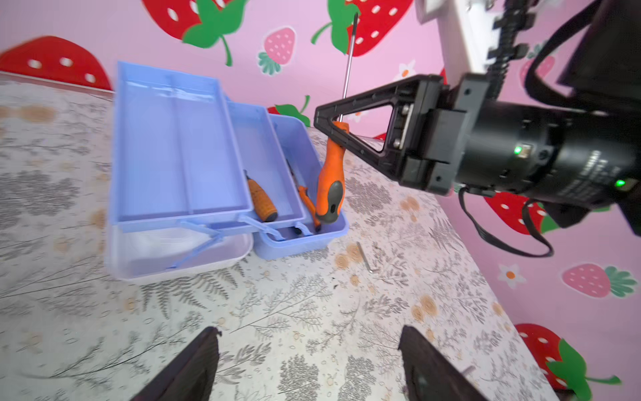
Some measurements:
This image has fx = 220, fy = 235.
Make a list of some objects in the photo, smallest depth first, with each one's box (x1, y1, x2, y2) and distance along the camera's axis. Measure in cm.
brown handled tool: [246, 172, 278, 222]; 29.9 cm
blue plastic toolbox: [254, 115, 349, 260]; 51.0 cm

